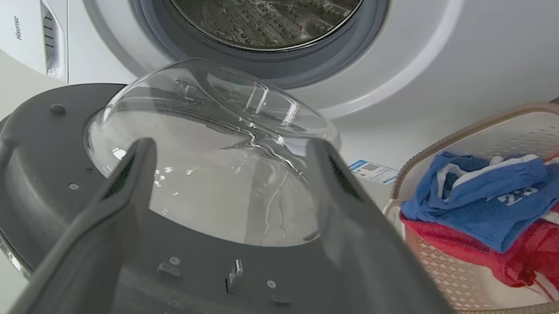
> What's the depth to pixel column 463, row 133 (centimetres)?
57.3
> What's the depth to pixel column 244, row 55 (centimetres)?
65.6
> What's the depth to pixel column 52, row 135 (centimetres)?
34.1
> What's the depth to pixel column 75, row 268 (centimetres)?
6.7
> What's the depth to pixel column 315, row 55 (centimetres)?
61.4
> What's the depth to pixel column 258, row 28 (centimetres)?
83.3
